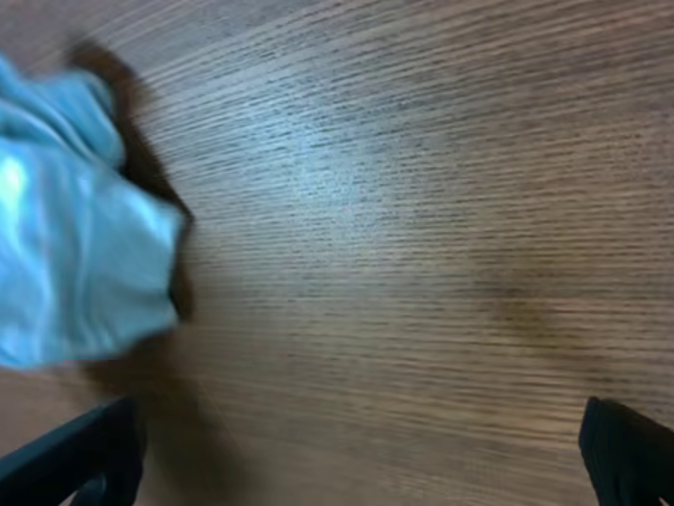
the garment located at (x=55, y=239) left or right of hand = Left
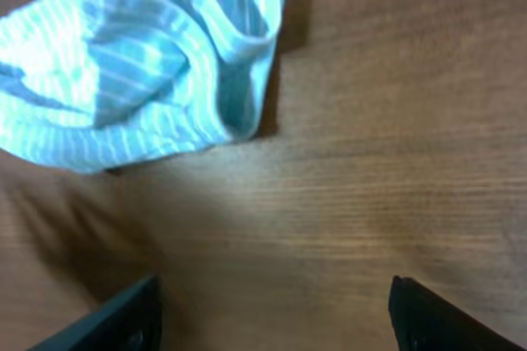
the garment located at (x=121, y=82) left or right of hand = Left
